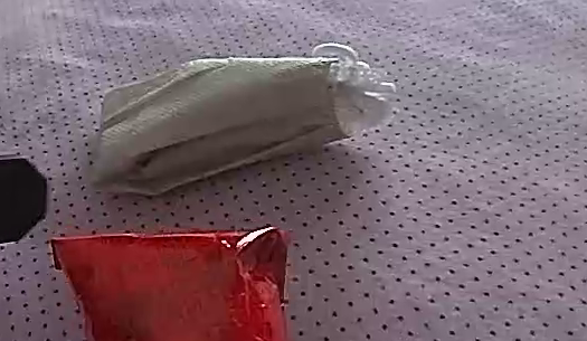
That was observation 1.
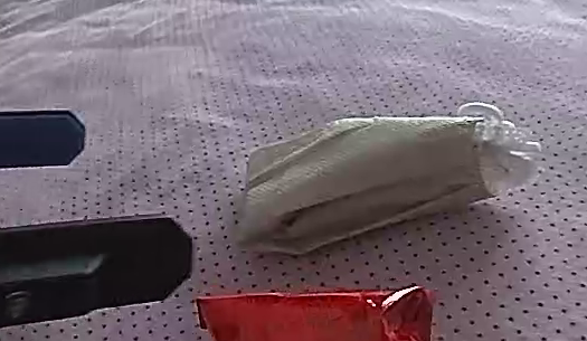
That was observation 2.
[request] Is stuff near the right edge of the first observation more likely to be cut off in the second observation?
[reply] Yes.
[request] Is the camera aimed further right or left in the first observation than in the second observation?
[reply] Right.
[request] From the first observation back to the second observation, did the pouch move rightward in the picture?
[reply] Yes.
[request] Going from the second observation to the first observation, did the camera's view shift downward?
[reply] Yes.
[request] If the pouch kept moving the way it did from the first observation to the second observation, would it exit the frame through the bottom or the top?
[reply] The bottom.
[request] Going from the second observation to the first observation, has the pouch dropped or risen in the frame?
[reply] Risen.
